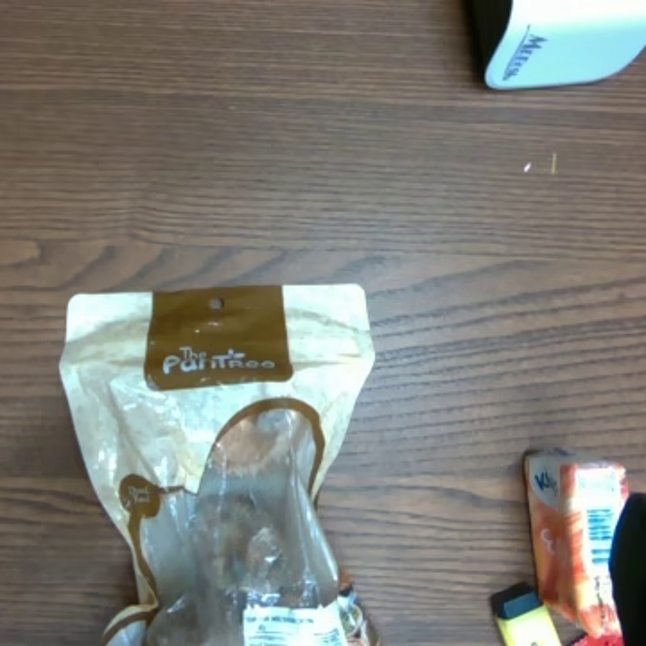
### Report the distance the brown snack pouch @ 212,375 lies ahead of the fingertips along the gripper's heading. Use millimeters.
165 millimeters

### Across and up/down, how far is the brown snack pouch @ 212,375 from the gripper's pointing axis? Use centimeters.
left 2.8 centimeters, then down 7.0 centimeters

